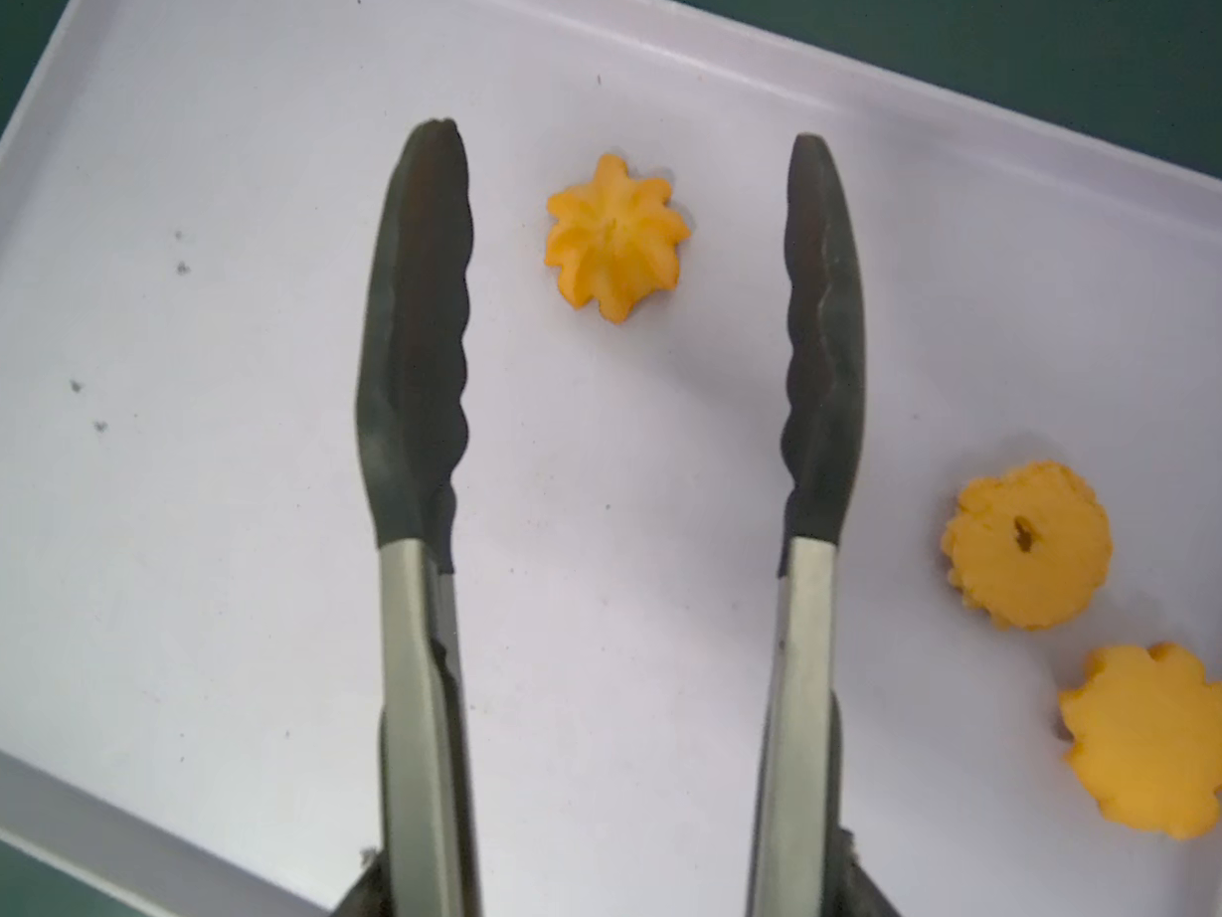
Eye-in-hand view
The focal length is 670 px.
> Imagine someone sliding the tray at (73, 617) over to the orange swirl cookie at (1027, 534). Right or left, in the image?
A. left
B. right
B.
> is a 100 millimeters opening between the fingers wide enough for the orange swirl cookie?
A. No
B. Yes
B.
